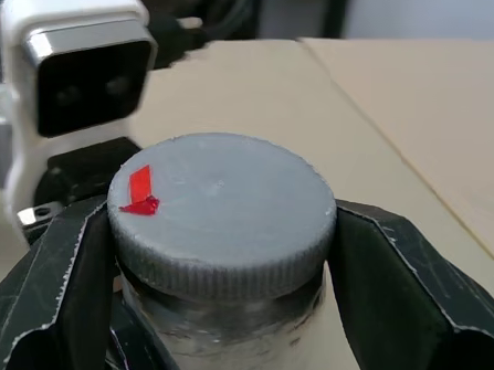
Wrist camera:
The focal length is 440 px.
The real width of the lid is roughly 4.5 centimetres.
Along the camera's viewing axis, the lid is 8.4 centimetres out.
